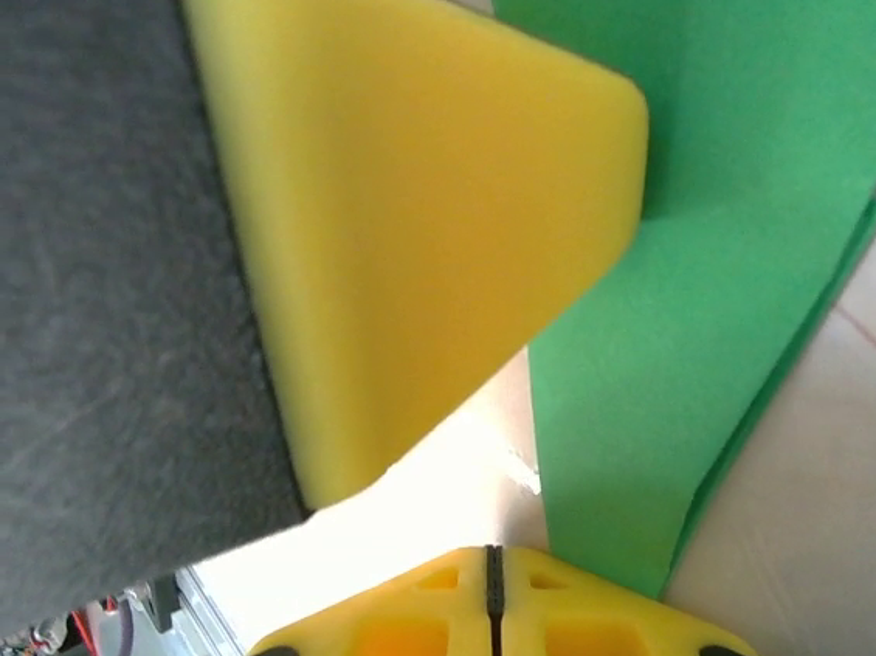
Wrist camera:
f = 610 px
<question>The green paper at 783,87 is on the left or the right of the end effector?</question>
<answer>My answer: right.</answer>
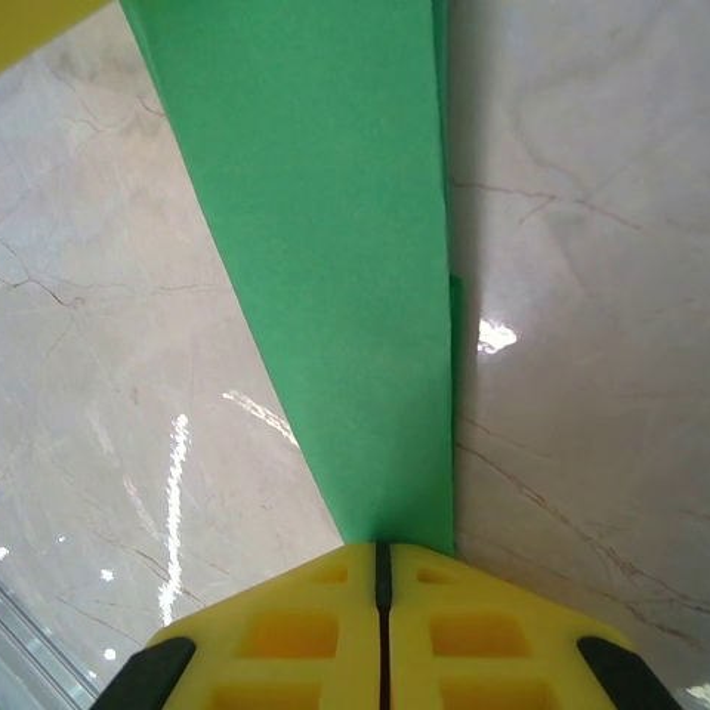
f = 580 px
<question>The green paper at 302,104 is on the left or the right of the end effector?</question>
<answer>My answer: left.</answer>
